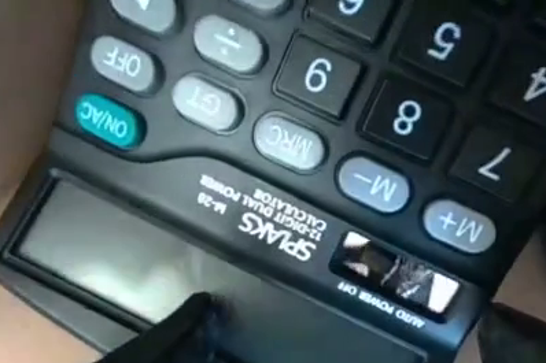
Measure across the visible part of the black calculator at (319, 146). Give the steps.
True span ≈ 11.1 cm
Edges: (80, 30), (523, 246)
Apparent span = sqrt((523 - 80)^2 + (246 - 30)^2) = 493 px
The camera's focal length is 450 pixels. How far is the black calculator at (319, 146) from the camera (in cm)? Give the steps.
Distance from the camera = focal length * true span / apparent span = 450 * 11.1 / 493 = 10.1 cm
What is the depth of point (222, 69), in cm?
9.7
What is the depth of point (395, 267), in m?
0.102
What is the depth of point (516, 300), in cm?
13.6
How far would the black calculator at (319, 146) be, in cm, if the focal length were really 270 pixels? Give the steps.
Distance from the camera = focal length * true span / apparent span = 270 * 11.1 / 493 = 6.1 cm
